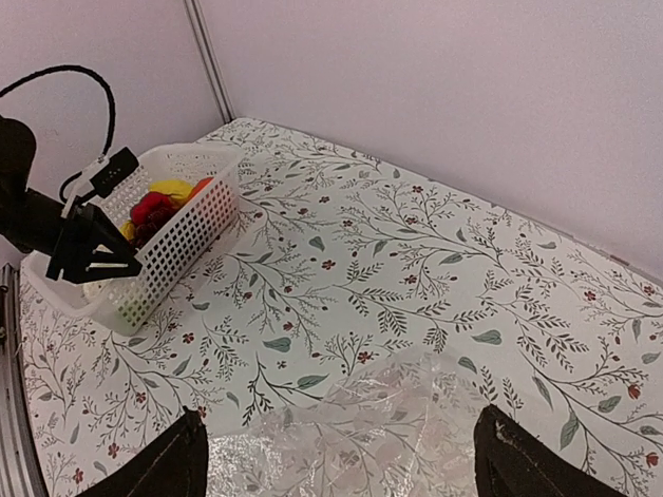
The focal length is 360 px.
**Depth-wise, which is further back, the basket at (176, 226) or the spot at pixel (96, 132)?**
the spot at pixel (96, 132)

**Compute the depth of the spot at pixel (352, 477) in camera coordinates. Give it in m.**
0.269 m

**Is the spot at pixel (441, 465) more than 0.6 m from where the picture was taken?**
no

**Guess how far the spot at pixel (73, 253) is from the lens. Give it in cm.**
29.6 cm

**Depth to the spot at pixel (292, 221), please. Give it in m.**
0.539 m

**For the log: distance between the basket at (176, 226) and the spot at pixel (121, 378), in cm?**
21.2 cm

